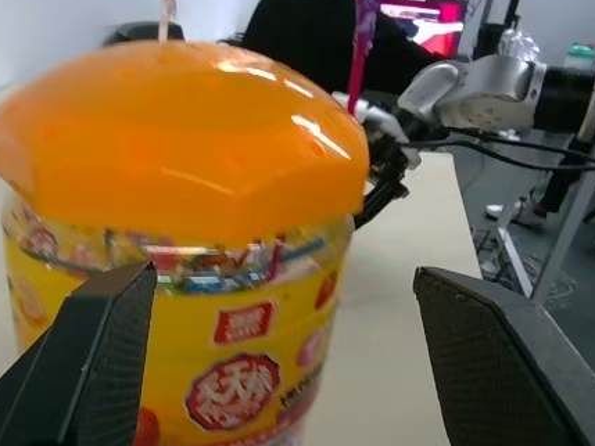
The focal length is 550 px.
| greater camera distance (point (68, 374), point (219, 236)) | point (219, 236) |
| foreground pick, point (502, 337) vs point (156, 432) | point (502, 337) |
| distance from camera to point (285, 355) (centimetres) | 20 |
